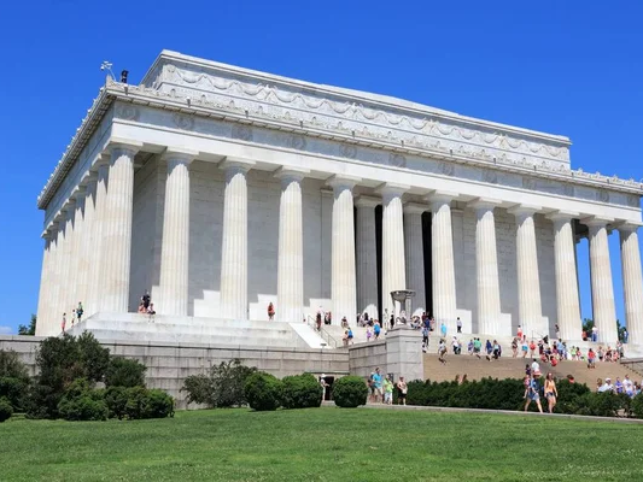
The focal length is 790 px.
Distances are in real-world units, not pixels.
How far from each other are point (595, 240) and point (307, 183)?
2363 centimetres

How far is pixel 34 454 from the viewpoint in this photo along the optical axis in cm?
1627

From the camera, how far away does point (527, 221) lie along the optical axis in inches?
2336

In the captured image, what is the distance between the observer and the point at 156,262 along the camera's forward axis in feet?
164

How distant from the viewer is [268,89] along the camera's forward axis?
55.1 m

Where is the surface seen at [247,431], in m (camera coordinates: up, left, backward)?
(-4.85, 1.87, -20.17)

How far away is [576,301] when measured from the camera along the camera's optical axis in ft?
197

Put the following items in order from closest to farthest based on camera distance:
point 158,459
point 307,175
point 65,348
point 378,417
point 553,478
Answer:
point 553,478, point 158,459, point 378,417, point 65,348, point 307,175

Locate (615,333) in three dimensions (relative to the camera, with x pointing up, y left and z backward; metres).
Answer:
(-7.02, -22.40, -60.02)

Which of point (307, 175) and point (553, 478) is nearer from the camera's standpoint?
point (553, 478)

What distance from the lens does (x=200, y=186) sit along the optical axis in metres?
53.5

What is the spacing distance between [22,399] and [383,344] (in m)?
15.8

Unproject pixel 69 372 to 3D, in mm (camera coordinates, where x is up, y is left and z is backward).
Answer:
(-4828, 9215, -29151)

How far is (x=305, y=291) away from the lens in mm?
54899

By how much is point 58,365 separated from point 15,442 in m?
10.7

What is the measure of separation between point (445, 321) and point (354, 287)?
24.4ft

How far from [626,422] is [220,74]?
126 ft

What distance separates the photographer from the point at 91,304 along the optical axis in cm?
4594

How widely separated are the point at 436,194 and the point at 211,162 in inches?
630

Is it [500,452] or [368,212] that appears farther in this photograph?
[368,212]

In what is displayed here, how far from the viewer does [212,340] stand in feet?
140

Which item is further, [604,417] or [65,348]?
[65,348]

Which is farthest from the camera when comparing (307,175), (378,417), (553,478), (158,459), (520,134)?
(520,134)
